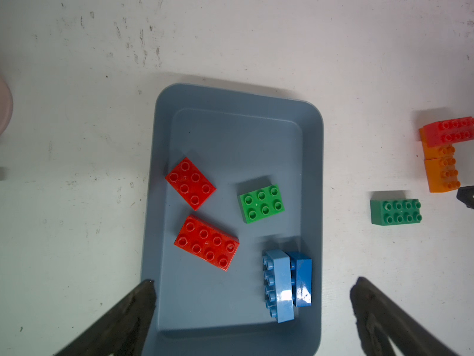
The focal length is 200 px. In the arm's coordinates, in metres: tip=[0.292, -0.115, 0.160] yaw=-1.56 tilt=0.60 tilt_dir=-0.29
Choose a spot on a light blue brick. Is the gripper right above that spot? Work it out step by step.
Light blue brick: at (275, 258)
Going straight down, the gripper lands at: (232, 235)
Error right in the image ≈ 0.046 m
Error up in the image ≈ -0.022 m
Image right, in the arm's axes = (cos(yaw), sin(yaw)) = (cos(-1.56), sin(-1.56)) = (0.011, -1.000)
Image up, in the arm's axes = (-sin(yaw), cos(yaw)) = (1.000, 0.011)
Move = error right · image right + error up · image up = 0.046 · (0.011, -1.000) + (-0.022) · (1.000, 0.011) = (-0.021, -0.046) m
New position = tip + move = (0.292, -0.115) + (-0.021, -0.046) = (0.271, -0.161) m
Length of the move = √((-0.021)² + (-0.046)²) = 0.051 m
Lined up (within 0.02 m)? 0.051 ≥ 0.02, so no
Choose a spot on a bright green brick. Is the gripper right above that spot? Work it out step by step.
Bright green brick: at (261, 203)
Going straight down, the gripper lands at: (232, 235)
Error right in the image ≈ 0.033 m
Error up in the image ≈ 0.034 m
Image right, in the arm's axes = (cos(yaw), sin(yaw)) = (cos(-1.56), sin(-1.56)) = (0.011, -1.000)
Image up, in the arm's axes = (-sin(yaw), cos(yaw)) = (1.000, 0.011)
Move = error right · image right + error up · image up = 0.033 · (0.011, -1.000) + 0.034 · (1.000, 0.011) = (0.034, -0.033) m
New position = tip + move = (0.292, -0.115) + (0.034, -0.033) = (0.326, -0.148) m
Length of the move = √(0.034² + (-0.033)²) = 0.047 m
Lined up (within 0.02 m)? 0.047 ≥ 0.02, so no
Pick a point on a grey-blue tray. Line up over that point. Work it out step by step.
Grey-blue tray: at (251, 138)
Going straight down, the gripper lands at: (232, 235)
Error right in the image ≈ 0.026 m
Error up in the image ≈ 0.110 m
Image right, in the arm's axes = (cos(yaw), sin(yaw)) = (cos(-1.56), sin(-1.56)) = (0.011, -1.000)
Image up, in the arm's axes = (-sin(yaw), cos(yaw)) = (1.000, 0.011)
Move = error right · image right + error up · image up = 0.026 · (0.011, -1.000) + 0.110 · (1.000, 0.011) = (0.110, -0.025) m
New position = tip + move = (0.292, -0.115) + (0.110, -0.025) = (0.402, -0.140) m
Length of the move = √(0.110² + (-0.025)²) = 0.113 m
Lined up already (within 0.02 m)? 0.113 ≥ 0.02, so no
